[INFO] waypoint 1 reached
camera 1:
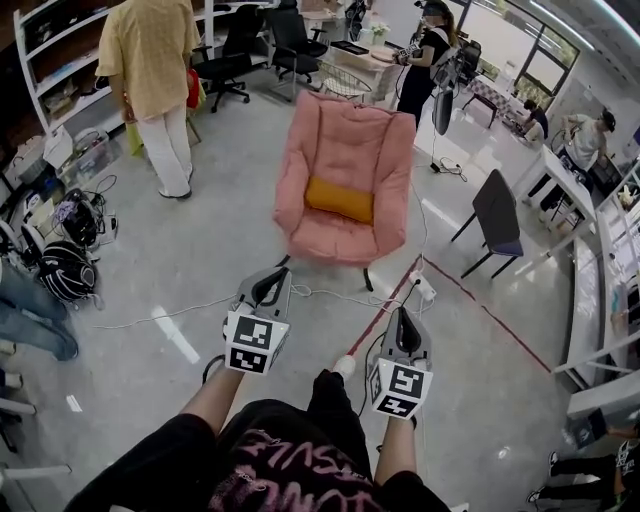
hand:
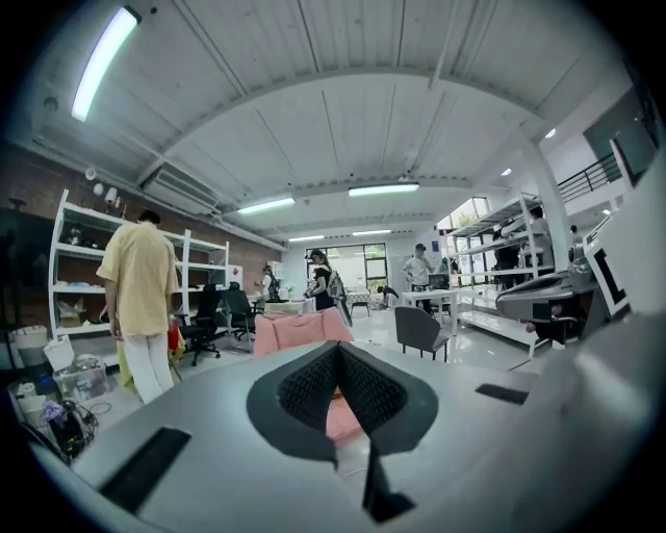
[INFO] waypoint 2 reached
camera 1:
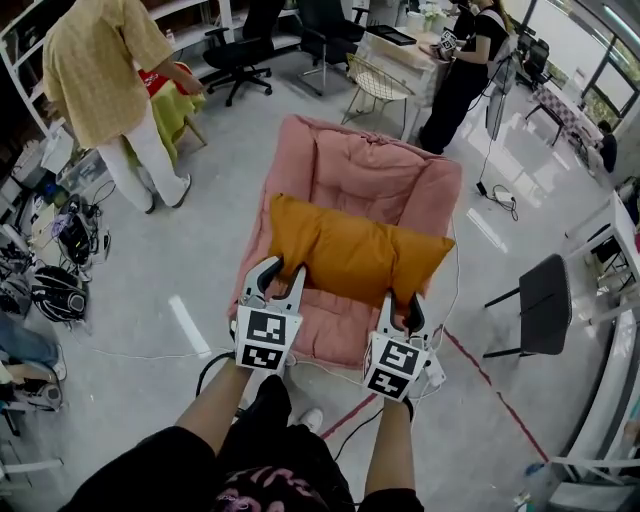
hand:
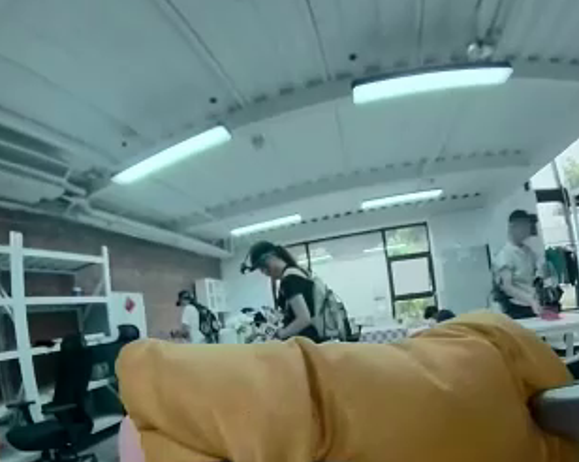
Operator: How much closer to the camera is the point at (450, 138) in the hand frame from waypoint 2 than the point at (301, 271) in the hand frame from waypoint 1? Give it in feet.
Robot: 6.2 ft
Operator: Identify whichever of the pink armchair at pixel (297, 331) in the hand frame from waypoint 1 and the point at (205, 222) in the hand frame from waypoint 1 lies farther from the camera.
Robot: The point at (205, 222) in the hand frame from waypoint 1
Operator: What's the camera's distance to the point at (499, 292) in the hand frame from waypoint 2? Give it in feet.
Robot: 7.2 ft
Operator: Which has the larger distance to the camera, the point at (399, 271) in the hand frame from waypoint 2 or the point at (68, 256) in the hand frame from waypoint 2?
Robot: The point at (399, 271) in the hand frame from waypoint 2
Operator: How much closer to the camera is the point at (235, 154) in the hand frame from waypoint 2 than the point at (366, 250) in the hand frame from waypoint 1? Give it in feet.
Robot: 6.2 ft
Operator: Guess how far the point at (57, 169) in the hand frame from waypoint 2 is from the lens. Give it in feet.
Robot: 7.4 ft
